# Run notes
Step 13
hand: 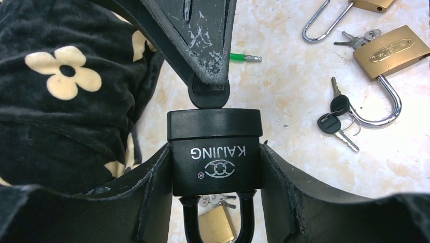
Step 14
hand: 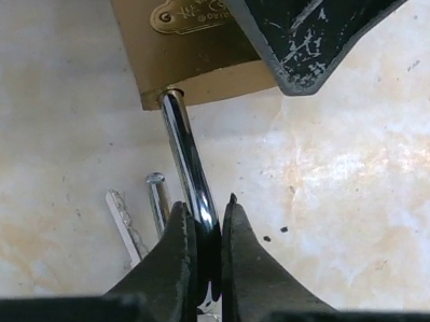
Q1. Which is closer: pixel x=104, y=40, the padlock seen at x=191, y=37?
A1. Looks like the padlock seen at x=191, y=37.

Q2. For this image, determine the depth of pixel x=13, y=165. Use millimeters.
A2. Maybe 186 mm.

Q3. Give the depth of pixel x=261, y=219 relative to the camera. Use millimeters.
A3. It's 187 mm away.

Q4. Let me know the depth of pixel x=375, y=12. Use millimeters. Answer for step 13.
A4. Pixel x=375, y=12 sits about 319 mm away.

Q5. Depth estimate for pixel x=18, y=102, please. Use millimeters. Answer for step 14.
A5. I'd say 185 mm.

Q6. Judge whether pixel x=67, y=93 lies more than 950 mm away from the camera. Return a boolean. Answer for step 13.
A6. False

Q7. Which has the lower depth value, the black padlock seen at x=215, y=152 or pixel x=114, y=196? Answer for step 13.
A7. That would be pixel x=114, y=196.

